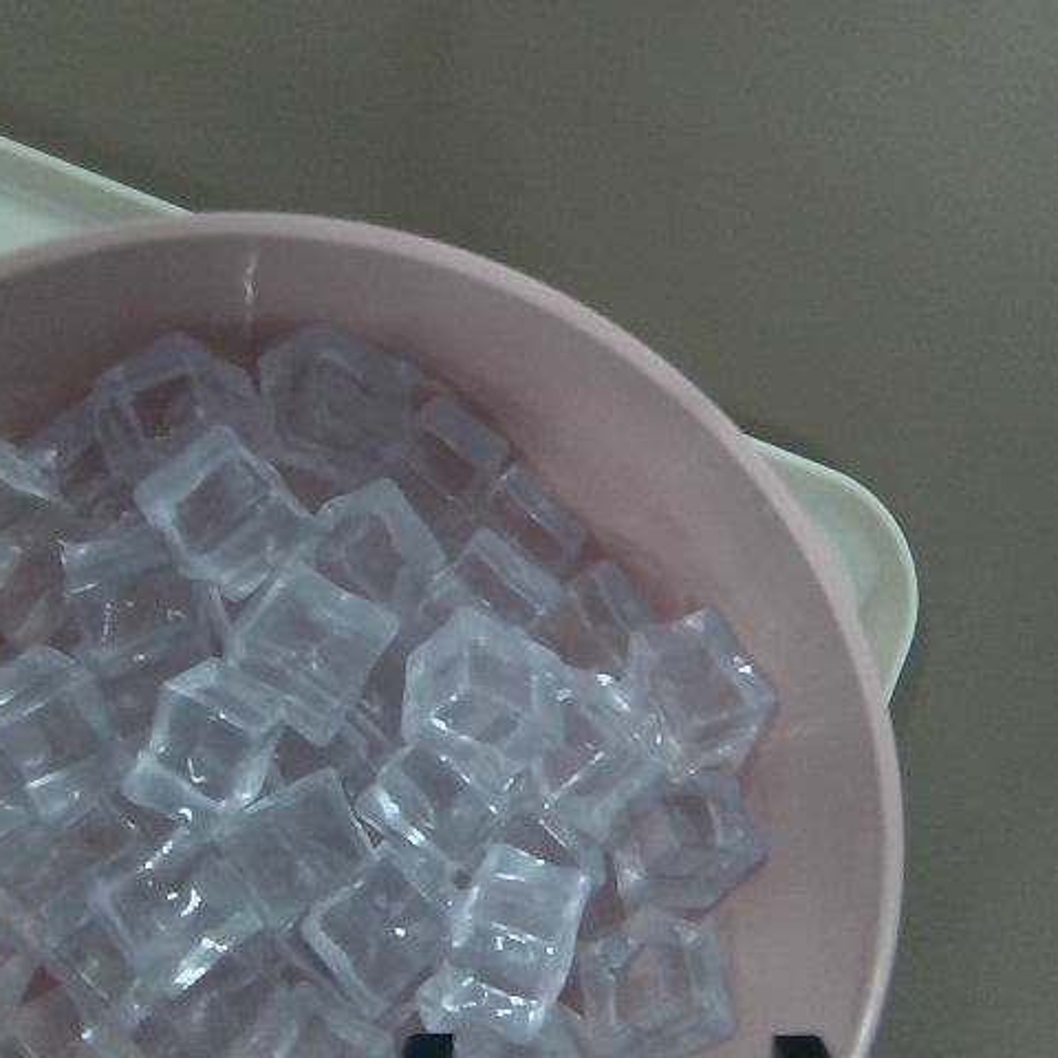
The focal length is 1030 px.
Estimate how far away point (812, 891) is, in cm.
18.5
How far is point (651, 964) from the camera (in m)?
0.204
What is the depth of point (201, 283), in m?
0.163
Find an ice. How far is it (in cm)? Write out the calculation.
Pixel: (221, 505)
Edge pixels: (178, 455), (269, 571)
Apparent size = √((269 − 178)² + (571 − 455)²) = 147 px
Real size ≈ 2.7 cm
Distance from the camera = focal length × real size / apparent size = 1030 × 2.7 / 147 = 18.9 cm
